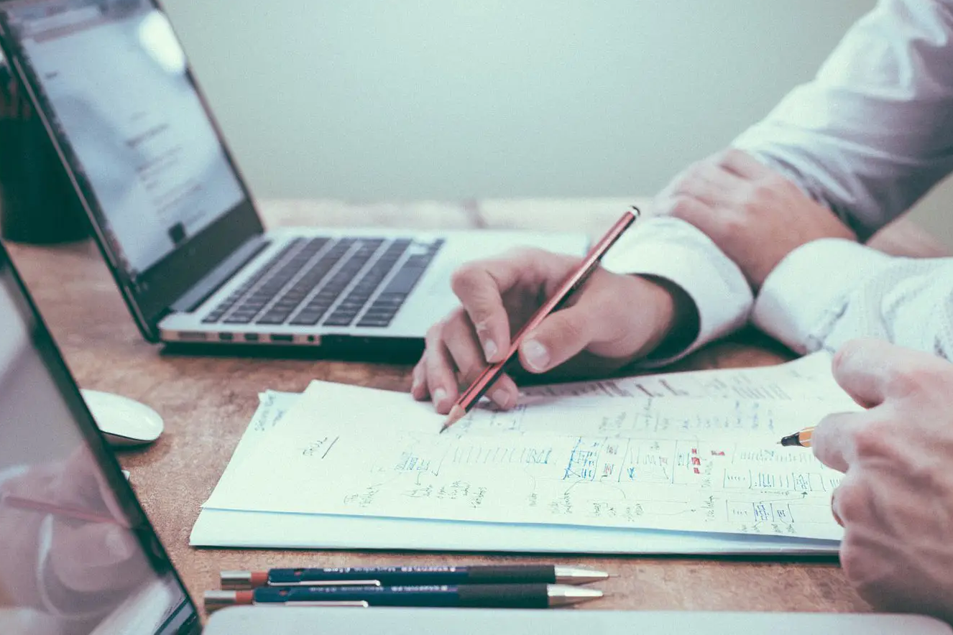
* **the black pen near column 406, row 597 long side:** 132 millimetres.
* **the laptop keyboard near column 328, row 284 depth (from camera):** 673 millimetres.
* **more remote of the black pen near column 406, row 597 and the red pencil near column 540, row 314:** The red pencil.
